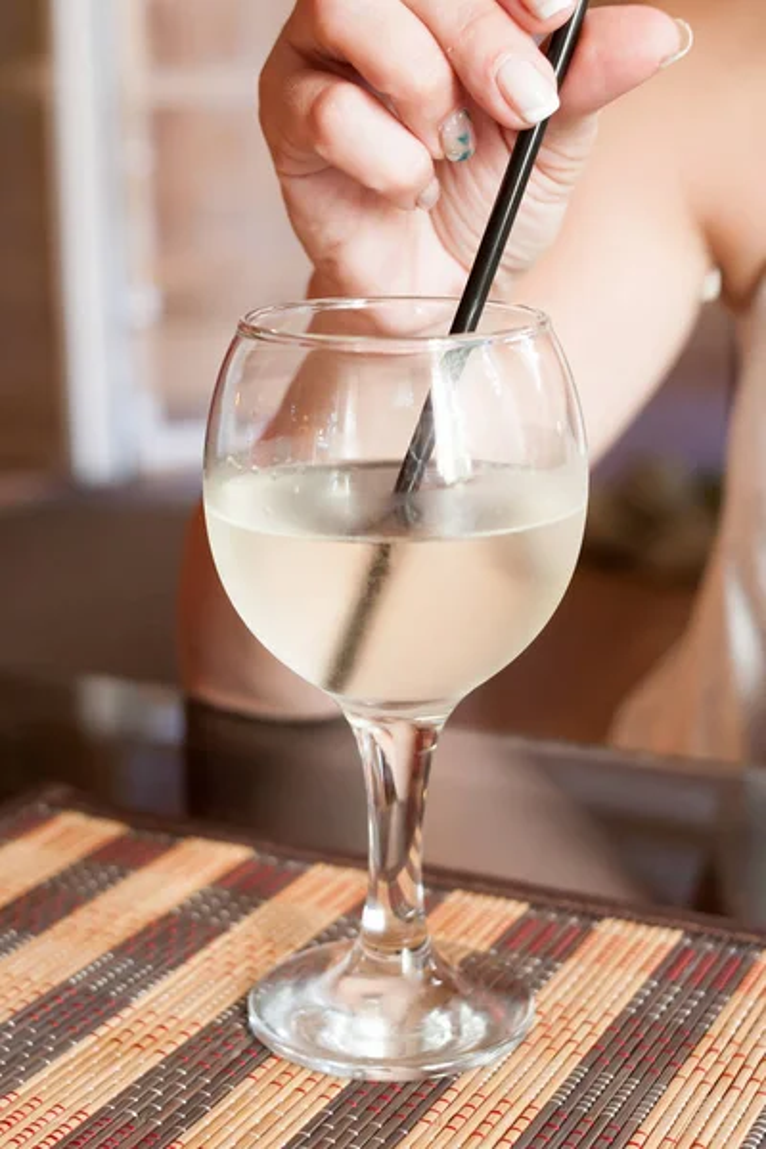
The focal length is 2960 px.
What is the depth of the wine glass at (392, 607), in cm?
65.3
